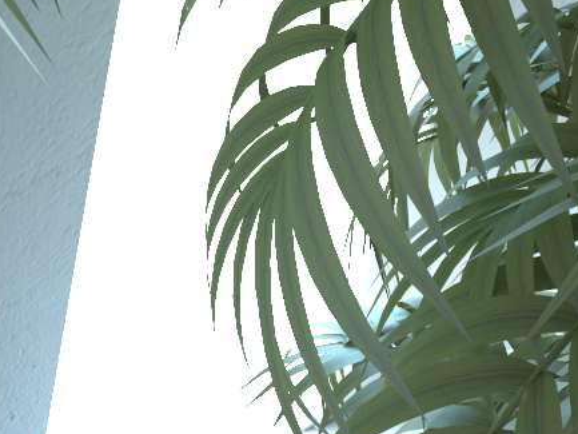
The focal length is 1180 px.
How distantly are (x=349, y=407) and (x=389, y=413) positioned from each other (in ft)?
1.16

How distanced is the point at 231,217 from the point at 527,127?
0.12 metres

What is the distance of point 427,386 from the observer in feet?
1.28

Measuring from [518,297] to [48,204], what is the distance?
4.25ft

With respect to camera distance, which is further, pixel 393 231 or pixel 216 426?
pixel 216 426

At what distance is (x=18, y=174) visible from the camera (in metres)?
1.55

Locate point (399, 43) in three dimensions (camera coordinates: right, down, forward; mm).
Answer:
(194, -302, 2061)

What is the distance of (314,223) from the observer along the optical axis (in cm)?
37

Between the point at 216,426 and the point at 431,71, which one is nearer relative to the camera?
the point at 431,71

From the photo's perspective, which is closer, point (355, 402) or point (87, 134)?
point (355, 402)

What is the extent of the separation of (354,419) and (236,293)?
6 cm

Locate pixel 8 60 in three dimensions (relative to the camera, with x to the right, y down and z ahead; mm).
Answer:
(-326, -182, 1401)

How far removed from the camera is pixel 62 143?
61.3 inches

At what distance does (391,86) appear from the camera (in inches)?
14.2

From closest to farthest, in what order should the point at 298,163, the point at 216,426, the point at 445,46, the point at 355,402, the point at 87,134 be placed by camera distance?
1. the point at 445,46
2. the point at 298,163
3. the point at 355,402
4. the point at 87,134
5. the point at 216,426

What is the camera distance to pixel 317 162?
93.1 inches

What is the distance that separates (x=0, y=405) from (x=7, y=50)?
743mm

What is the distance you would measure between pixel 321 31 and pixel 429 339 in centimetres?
11

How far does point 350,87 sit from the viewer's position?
7.25ft

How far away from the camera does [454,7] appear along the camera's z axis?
192 cm

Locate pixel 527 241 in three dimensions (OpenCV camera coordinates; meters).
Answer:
(0.08, 0.01, 0.42)

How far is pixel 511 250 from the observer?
16.4 inches

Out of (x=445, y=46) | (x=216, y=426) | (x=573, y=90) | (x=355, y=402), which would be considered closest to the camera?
(x=445, y=46)
